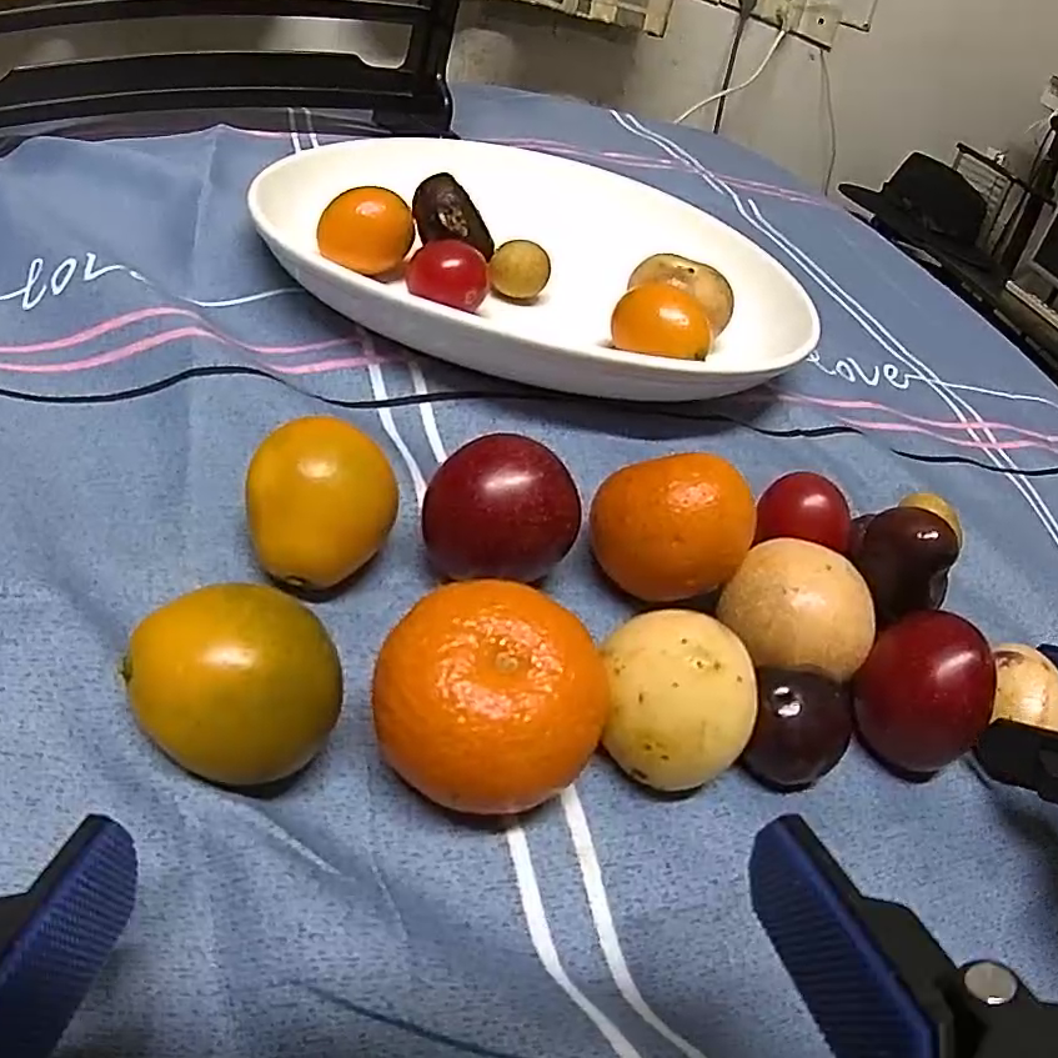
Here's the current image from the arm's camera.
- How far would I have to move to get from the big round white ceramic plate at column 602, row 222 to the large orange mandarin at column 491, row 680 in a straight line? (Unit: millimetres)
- 342 mm.
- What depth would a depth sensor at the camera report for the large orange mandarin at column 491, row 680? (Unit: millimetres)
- 135 mm.
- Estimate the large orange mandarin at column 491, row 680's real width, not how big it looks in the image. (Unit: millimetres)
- 44 mm.
